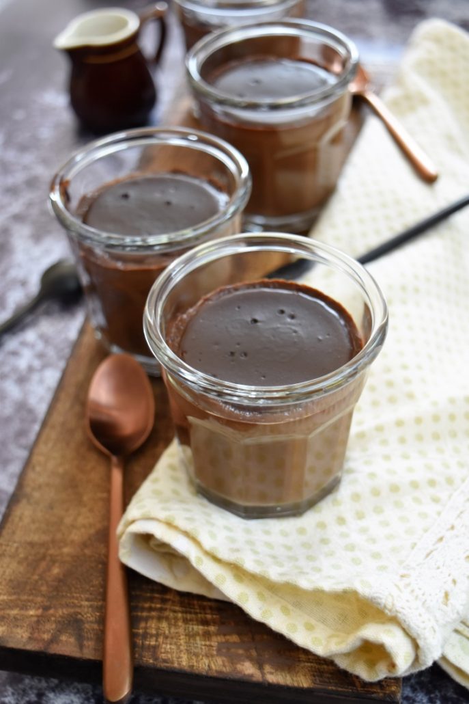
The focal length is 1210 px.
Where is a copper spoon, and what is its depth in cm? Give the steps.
Pixel: (394, 127)
Edge pixels: (356, 75), (435, 180)
Size in the image = √((435 − 356)² + (180 − 75)²) = 131 px
True size ≈ 6.1 cm
Depth = focal length × true size ÷ size in the image = 1210 × 6.1 ÷ 131 = 56.3 cm
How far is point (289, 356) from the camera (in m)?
0.396
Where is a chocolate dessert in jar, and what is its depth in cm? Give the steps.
Pixel: (264, 366)
Edge pixels: (262, 516), (266, 233)
Size in the image = √((266 − 262)² + (516 − 233)²) = 283 px
True size ≈ 9.5 cm
Depth = focal length × true size ÷ size in the image = 1210 × 9.5 ÷ 283 = 40.6 cm
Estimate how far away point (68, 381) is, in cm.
47.8
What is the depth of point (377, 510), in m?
0.407
